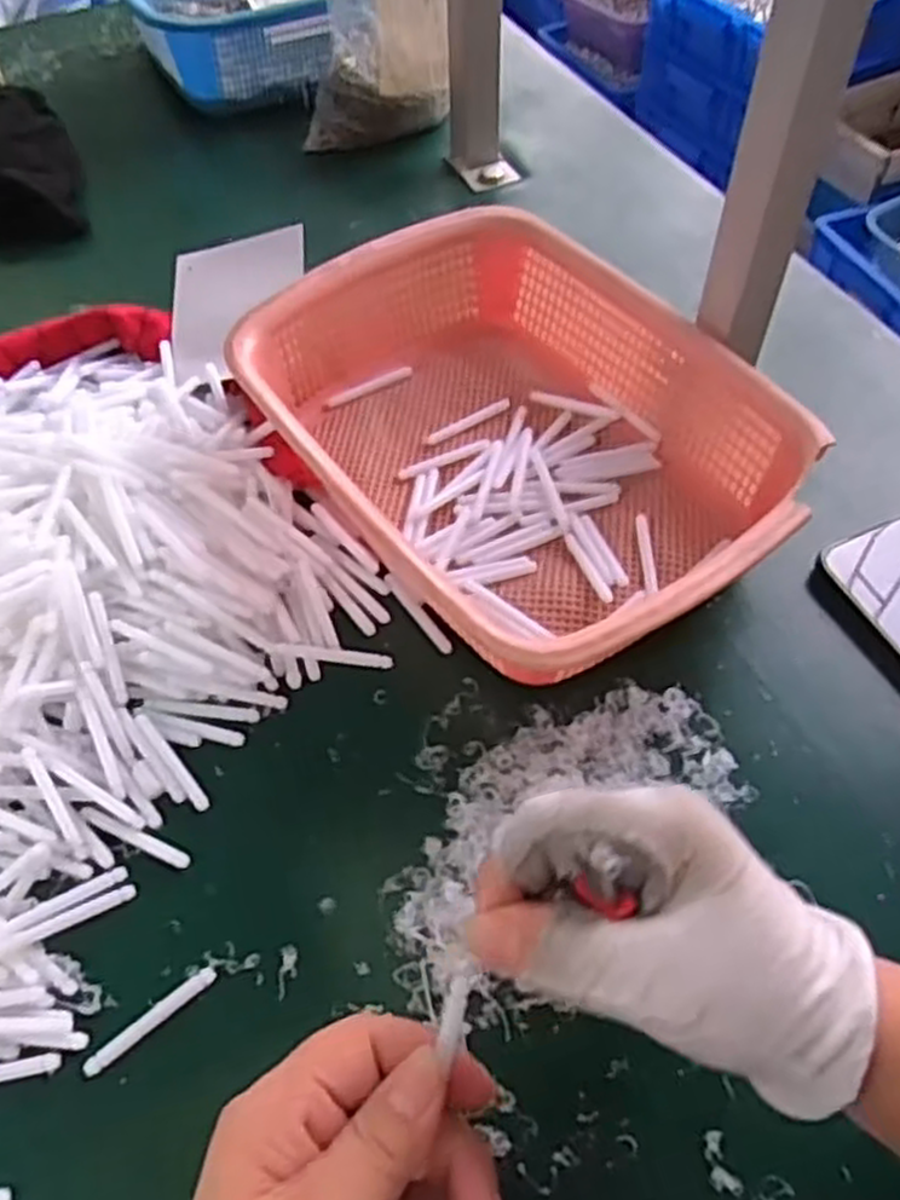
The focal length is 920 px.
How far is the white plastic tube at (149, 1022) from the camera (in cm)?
37.7
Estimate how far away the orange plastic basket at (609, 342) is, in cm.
50.2
